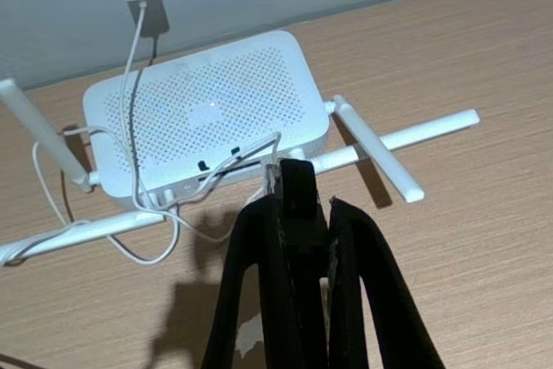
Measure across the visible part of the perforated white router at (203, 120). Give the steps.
Real span ≈ 20.0 cm
Endpoints: (93, 154), (316, 87)
Span in pixels = √((316 - 93)² + (154 - 87)²) = 233 px
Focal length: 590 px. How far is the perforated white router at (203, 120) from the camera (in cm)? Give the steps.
Depth = focal length × real span / span in pixels = 590 × 20.0 / 233 = 50.6 cm
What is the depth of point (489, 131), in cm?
52.7
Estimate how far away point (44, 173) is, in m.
0.525
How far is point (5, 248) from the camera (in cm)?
48.0
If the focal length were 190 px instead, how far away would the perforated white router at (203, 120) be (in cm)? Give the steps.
Depth = focal length × real span / span in pixels = 190 × 20.0 / 233 = 16.3 cm
